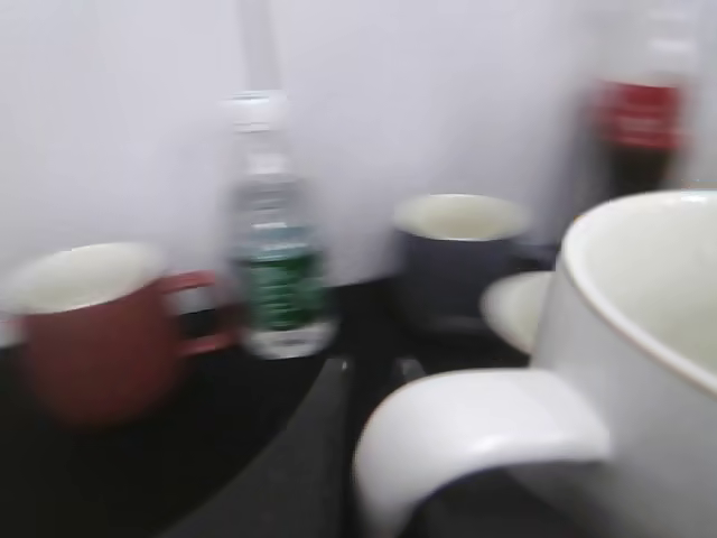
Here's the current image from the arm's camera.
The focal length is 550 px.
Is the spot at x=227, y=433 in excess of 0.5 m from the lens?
Nope.
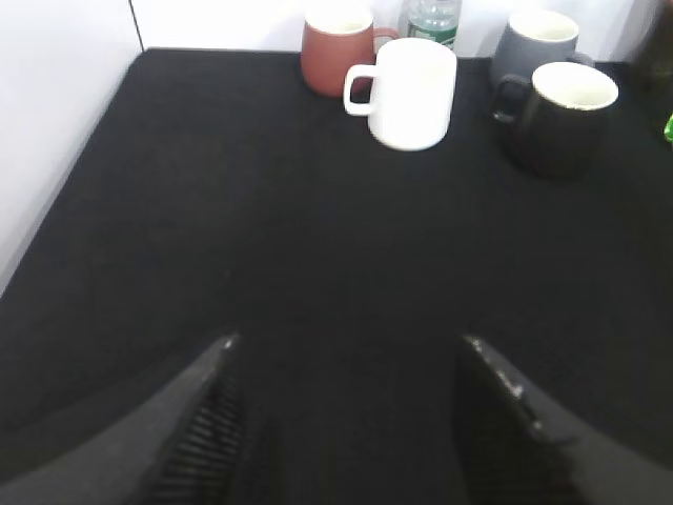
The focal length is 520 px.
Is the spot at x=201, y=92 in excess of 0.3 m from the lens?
Yep.
